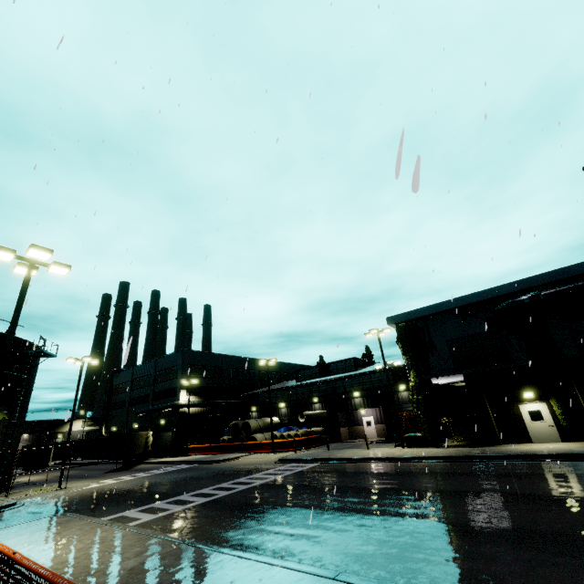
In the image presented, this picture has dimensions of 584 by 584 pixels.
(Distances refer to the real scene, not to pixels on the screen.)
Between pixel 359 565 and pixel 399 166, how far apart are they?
8908mm

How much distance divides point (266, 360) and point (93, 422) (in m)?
65.1

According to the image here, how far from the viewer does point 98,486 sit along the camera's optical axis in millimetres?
22703

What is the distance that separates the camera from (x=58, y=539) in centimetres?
1009

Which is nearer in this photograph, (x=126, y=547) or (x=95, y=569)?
(x=95, y=569)

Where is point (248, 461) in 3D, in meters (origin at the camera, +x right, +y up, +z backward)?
(-4.24, -16.56, -28.56)

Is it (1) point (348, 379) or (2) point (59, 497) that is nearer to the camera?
(2) point (59, 497)

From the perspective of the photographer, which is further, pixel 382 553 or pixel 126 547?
pixel 126 547

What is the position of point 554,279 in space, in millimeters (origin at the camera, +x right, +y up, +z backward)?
(17955, 843, -19984)

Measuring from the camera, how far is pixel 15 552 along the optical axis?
5.71 metres

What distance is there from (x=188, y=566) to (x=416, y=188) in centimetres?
970

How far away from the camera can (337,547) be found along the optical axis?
7879 mm

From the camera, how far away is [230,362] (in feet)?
174

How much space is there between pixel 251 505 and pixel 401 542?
7516mm

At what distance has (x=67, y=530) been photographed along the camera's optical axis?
434 inches

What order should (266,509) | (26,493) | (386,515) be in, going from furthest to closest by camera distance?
1. (26,493)
2. (266,509)
3. (386,515)

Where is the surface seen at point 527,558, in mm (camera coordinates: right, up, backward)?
(5109, -5781, -6324)

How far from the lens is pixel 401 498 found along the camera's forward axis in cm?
1150

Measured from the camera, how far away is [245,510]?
12156 millimetres

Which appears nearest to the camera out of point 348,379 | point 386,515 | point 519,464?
point 386,515

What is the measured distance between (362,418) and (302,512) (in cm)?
2899

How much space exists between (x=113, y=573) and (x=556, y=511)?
12.3 m

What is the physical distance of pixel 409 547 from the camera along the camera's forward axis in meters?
7.44
